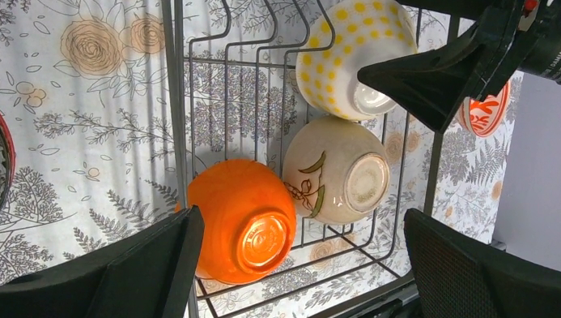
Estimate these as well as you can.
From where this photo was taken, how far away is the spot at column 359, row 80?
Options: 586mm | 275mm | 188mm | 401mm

275mm

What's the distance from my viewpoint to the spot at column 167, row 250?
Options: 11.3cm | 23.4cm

11.3cm

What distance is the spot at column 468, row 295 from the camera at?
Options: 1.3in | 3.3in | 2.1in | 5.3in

3.3in

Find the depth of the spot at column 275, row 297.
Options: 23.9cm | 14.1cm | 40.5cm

40.5cm

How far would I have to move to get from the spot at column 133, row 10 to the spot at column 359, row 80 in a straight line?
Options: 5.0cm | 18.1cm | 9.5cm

18.1cm

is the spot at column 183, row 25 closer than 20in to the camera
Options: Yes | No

Yes

